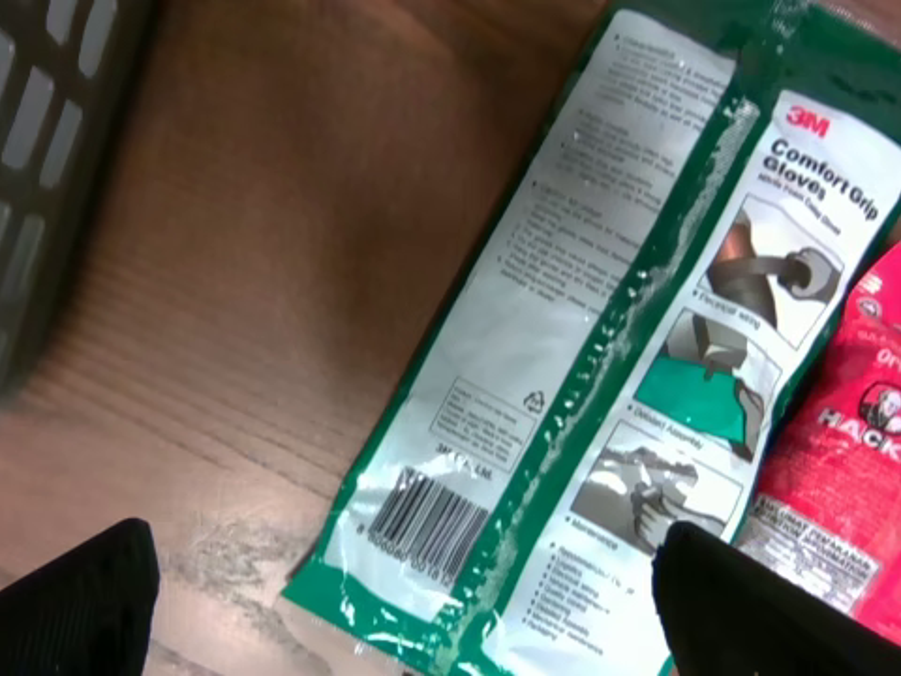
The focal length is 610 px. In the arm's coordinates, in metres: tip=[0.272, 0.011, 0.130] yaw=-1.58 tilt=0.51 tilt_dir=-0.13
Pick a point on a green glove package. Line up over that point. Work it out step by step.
Green glove package: at (746, 132)
Going straight down, the gripper lands at: (370, 452)
Offset right in the picture ≈ 0.136 m
Offset up in the picture ≈ 0.119 m
Picture right, in the arm's axes = (cos(yaw), sin(yaw)) = (cos(-1.58), sin(-1.58)) = (-0.009, -1.000)
Picture up, in the arm's axes = (-sin(yaw), cos(yaw)) = (1.000, -0.009)
Move = offset right * picture right + offset up * picture up = 0.136 * (-0.009, -1.000) + 0.119 * (1.000, -0.009) = (0.118, -0.137) m
New position = tip + move = (0.272, 0.011) + (0.118, -0.137) = (0.390, -0.126) m
Distance to move = sqrt(0.118^2 + (-0.137)^2) = 0.181 m
Lined up to begin with (within 0.02 m)? 0.181 >= 0.02, so no
